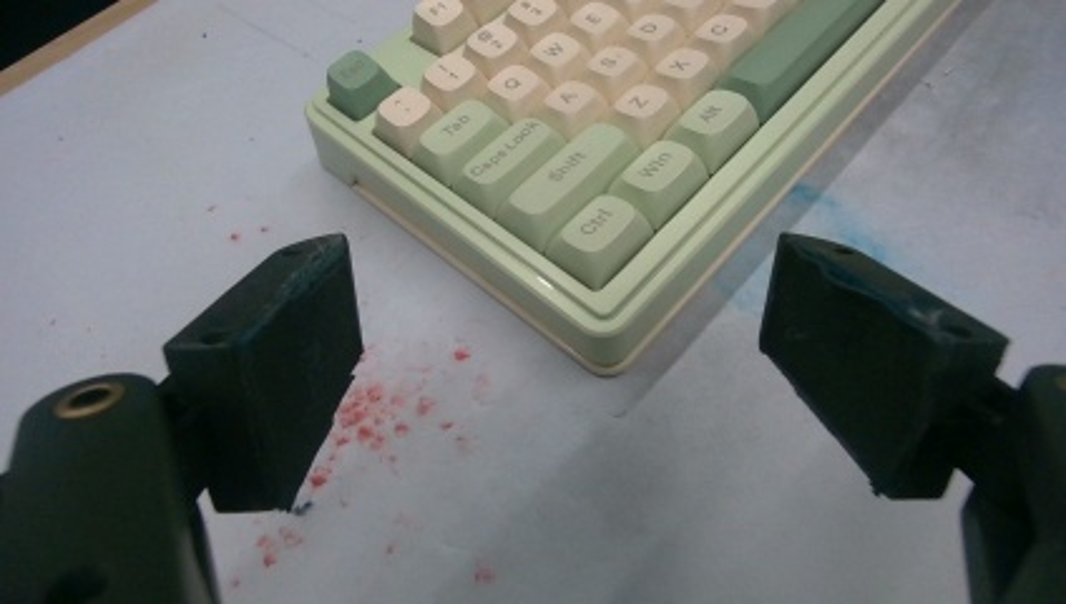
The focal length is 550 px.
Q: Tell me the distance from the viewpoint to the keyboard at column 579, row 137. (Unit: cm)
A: Close to 15.2 centimeters.
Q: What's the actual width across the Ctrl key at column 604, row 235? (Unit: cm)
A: About 2.2 centimeters, judging by the image.
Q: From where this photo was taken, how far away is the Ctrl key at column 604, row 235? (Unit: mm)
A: Depth: 133 millimeters.
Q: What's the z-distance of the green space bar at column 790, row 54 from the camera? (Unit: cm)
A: 15.4 centimeters.
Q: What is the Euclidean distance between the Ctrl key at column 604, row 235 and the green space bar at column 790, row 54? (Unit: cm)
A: My estimate is 8.1 centimeters.
